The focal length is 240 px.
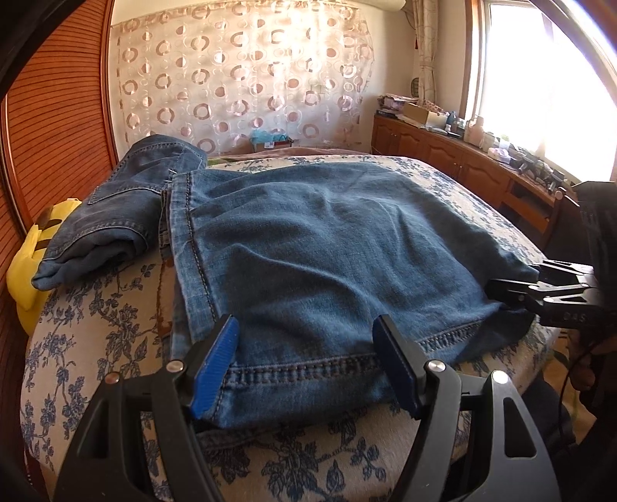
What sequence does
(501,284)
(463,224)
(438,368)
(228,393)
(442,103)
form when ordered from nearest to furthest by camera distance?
(438,368)
(228,393)
(501,284)
(463,224)
(442,103)

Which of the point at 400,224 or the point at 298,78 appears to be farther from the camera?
the point at 298,78

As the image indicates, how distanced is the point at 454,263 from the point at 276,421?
176 mm

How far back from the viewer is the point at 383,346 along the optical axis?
0.096m

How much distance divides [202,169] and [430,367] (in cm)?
24.4

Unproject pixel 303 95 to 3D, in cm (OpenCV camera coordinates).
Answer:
(-3.2, -140.0, 171.3)

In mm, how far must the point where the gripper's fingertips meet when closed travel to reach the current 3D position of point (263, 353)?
33

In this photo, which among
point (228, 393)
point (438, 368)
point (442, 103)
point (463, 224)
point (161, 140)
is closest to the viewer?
point (438, 368)

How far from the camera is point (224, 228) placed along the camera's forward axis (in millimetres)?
160

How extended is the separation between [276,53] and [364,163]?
1.943m

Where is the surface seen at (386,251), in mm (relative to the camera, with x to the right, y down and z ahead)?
(58, -4, 165)

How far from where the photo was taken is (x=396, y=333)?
0.307 feet

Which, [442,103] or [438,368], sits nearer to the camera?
[438,368]

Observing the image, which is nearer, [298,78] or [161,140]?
[161,140]

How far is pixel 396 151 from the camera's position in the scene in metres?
1.830

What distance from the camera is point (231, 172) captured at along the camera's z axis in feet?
0.756

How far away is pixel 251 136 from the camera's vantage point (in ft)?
6.048

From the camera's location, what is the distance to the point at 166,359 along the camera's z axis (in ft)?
0.414

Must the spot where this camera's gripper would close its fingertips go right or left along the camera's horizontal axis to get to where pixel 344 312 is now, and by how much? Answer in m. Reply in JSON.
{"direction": "right", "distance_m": 0.020}

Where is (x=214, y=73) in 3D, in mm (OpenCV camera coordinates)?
(-741, -1476, 1379)

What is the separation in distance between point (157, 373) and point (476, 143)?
195.5 cm

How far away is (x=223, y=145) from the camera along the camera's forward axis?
180.8cm

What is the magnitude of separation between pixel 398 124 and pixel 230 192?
2025 mm

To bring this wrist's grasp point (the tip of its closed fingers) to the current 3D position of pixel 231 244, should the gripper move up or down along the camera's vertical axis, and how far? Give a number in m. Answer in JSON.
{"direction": "up", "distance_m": 0.043}

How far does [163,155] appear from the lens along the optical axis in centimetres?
28.5

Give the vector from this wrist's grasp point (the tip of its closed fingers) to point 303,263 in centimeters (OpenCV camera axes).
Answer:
(-0.2, -3.1, 1.4)

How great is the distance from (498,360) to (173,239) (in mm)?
267
